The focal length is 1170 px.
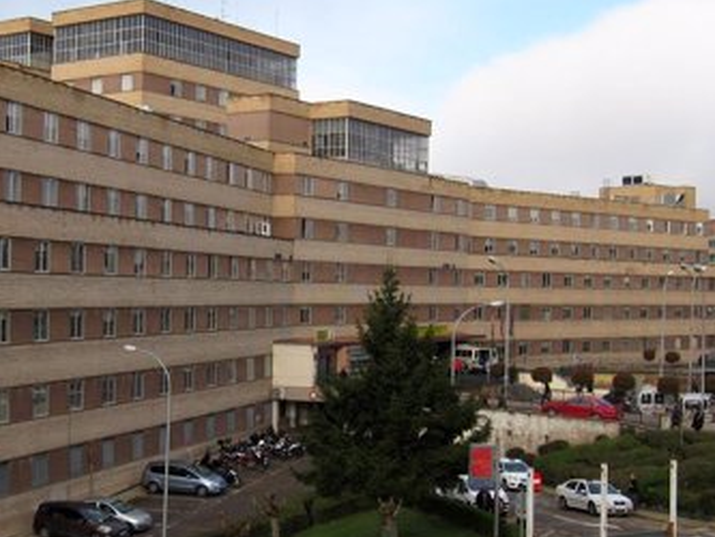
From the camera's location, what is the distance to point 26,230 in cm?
4563

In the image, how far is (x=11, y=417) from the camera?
44.0 meters

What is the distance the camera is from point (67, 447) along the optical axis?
157 ft

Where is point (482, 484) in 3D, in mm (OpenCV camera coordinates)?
(5154, 9004, 48998)

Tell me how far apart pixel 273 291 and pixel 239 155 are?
28.5 ft

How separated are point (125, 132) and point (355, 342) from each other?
28.0 meters

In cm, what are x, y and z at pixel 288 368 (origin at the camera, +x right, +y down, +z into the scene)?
(-418, 605, 7047)

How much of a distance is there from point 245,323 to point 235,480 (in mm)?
14218

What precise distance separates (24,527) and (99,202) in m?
15.5

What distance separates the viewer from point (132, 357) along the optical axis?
5395 centimetres

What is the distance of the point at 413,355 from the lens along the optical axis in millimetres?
37144

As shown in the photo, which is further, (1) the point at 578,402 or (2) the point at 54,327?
(1) the point at 578,402

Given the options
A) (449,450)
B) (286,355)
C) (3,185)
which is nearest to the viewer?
(449,450)

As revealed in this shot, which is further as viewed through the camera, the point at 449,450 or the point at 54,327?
the point at 54,327

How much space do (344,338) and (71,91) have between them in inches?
1289

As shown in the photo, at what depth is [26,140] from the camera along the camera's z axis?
46.7 m

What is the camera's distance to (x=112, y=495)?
5185cm

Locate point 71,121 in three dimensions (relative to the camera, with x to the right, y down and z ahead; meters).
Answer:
(-12.38, -6.38, 50.09)

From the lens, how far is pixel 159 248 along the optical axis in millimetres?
57825

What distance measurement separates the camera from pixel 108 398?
51.7 meters

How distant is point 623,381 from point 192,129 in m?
34.7

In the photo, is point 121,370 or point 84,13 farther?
point 84,13

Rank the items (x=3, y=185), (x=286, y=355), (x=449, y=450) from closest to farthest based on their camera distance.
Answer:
(x=449, y=450) < (x=3, y=185) < (x=286, y=355)
